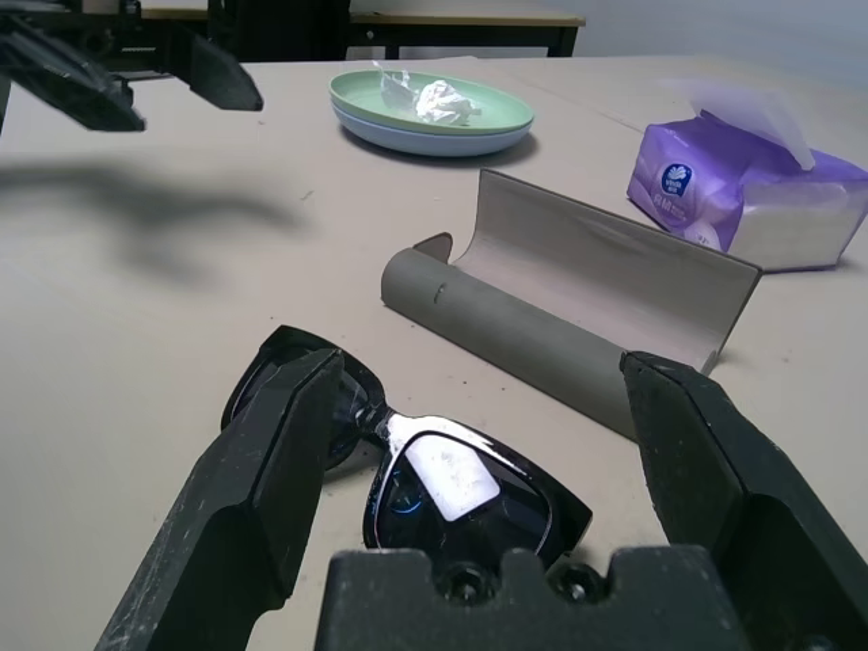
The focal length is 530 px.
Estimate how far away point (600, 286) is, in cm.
28.2
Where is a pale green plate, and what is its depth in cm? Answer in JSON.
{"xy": [498, 114], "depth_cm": 51.9}
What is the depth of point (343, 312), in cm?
26.3
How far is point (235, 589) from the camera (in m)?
0.077
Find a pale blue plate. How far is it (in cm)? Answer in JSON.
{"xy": [393, 139], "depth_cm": 43.2}
